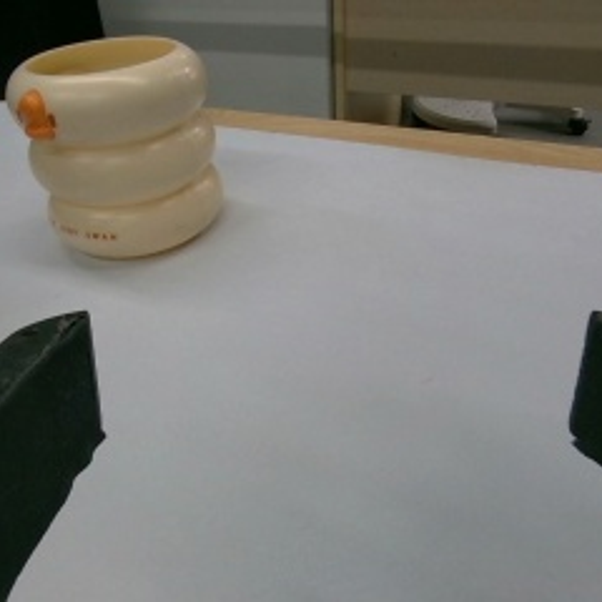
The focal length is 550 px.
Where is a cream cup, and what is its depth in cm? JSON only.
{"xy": [99, 94], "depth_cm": 24.9}
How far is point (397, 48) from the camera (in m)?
1.368
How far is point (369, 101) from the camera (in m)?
1.661
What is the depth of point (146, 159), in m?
0.275
